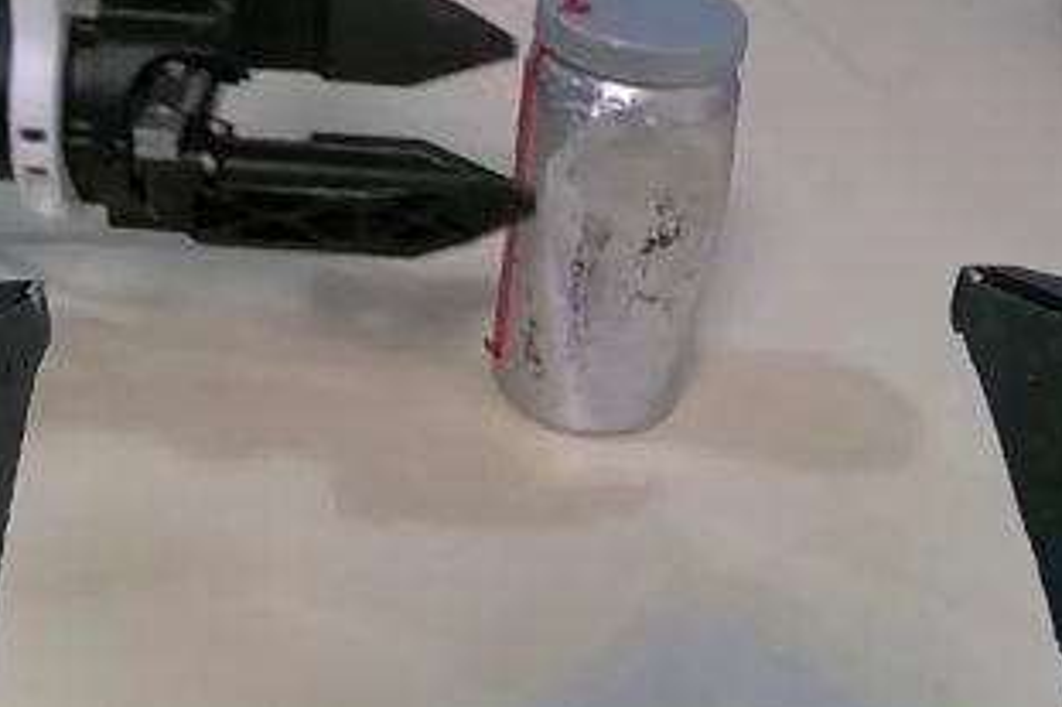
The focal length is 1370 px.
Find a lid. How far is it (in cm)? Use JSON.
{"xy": [612, 22], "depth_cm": 32.8}
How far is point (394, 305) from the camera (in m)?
0.41
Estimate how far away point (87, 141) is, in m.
0.32
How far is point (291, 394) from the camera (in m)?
0.37
